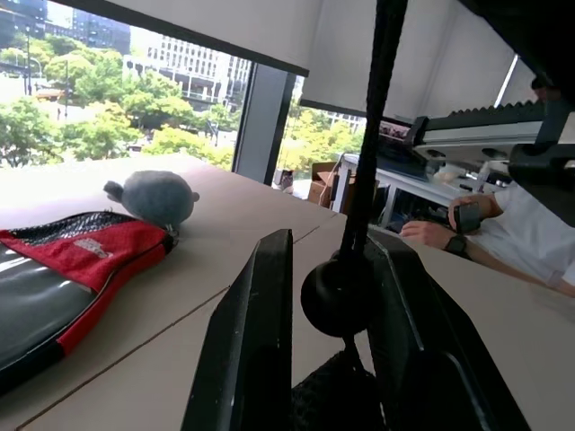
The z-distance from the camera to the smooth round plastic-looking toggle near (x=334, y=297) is 8 cm.
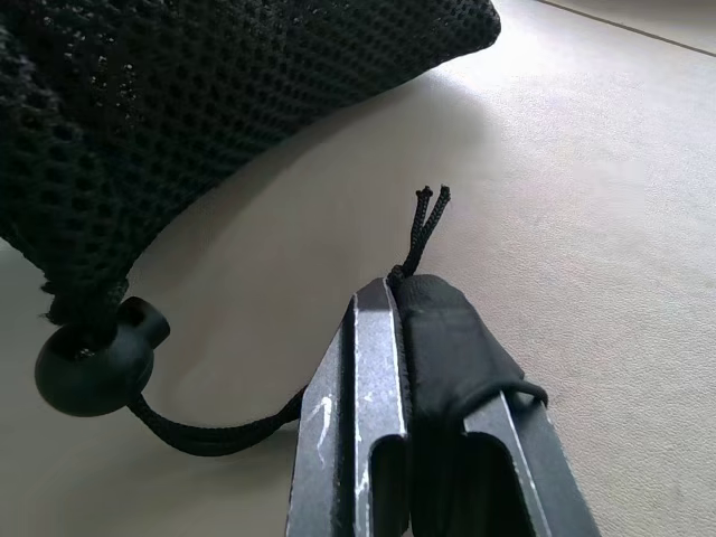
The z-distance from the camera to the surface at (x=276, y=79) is 14 cm.
